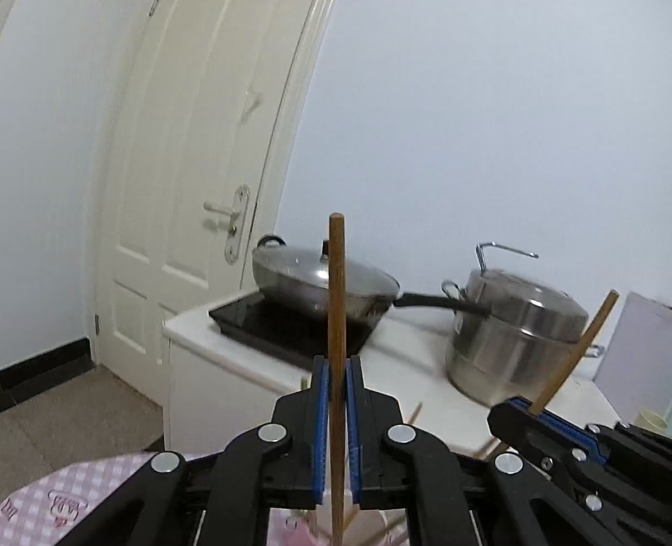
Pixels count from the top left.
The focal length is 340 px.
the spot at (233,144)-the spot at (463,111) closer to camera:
the spot at (463,111)
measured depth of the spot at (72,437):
944mm
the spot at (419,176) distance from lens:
876mm
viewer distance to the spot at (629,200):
697mm
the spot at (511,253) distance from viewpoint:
831mm
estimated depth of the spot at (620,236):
722mm
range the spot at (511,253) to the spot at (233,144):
887mm
